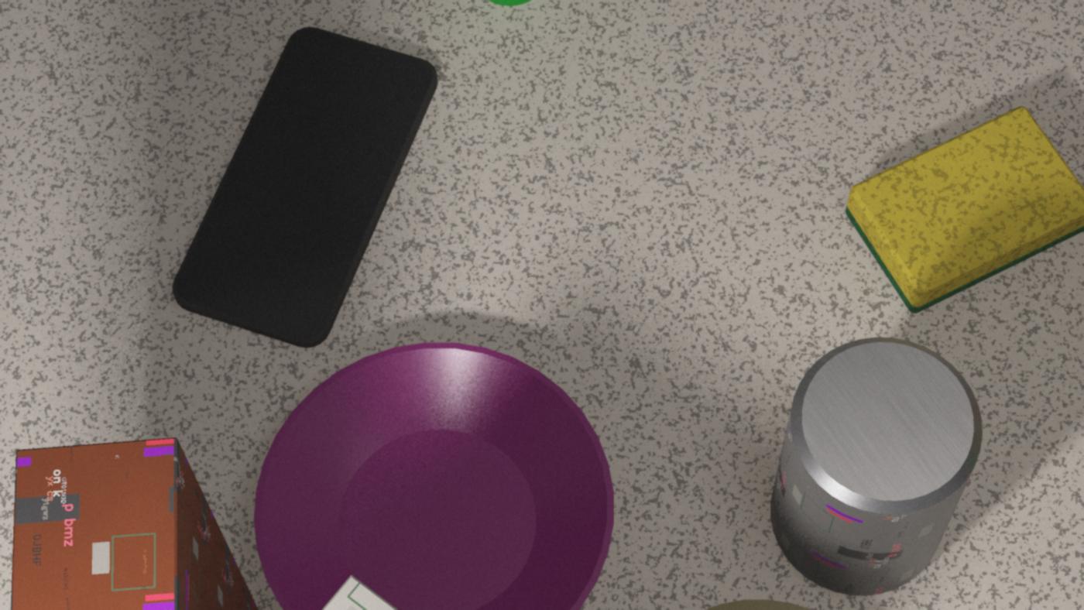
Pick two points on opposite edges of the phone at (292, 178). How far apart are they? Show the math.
True span ~ 7.7 cm
Edge pixels: (234, 153), (379, 217)
Apparent span = sqrt((379 - 234)**2 + (217 - 153)**2) = 158 px
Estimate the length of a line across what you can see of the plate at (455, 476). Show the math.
True span ~ 15.0 cm
Edge pixels: (259, 476), (610, 476)
Apparent span = 610 - 259 = 351 px
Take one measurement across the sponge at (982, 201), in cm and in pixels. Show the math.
True span ~ 9.7 cm
Edge pixels: (873, 255), (1064, 161)
Apparent span = sqrt((1064 - 873)**2 + (255 - 161)**2) = 213 px
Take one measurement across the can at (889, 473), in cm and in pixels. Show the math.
True span ~ 7.1 cm
Edge pixels: (786, 432), (959, 501)
Apparent span = sqrt((959 - 786)**2 + (501 - 432)**2) = 186 px
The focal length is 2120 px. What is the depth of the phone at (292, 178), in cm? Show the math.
Depth = focal length * true span / apparent span = 2120 * 7.7 / 158 = 103.3 cm
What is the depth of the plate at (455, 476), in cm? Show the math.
Depth = focal length * true span / apparent span = 2120 * 15.0 / 351 = 90.6 cm
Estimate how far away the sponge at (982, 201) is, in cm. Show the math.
Depth = focal length * true span / apparent span = 2120 * 9.7 / 213 = 96.5 cm
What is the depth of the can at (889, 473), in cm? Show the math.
Depth = focal length * true span / apparent span = 2120 * 7.1 / 186 = 80.9 cm
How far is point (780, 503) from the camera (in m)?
0.875
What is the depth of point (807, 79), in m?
1.010
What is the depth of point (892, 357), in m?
0.828
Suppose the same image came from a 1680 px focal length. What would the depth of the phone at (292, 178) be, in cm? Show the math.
Depth = focal length * true span / apparent span = 1680 * 7.7 / 158 = 81.9 cm
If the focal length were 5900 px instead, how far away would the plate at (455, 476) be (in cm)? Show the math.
Depth = focal length * true span / apparent span = 5900 * 15.0 / 351 = 252.1 cm
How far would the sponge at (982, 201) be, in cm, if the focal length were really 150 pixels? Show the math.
Depth = focal length * true span / apparent span = 150 * 9.7 / 213 = 6.8 cm
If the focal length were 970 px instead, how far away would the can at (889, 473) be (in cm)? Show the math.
Depth = focal length * true span / apparent span = 970 * 7.1 / 186 = 37.0 cm
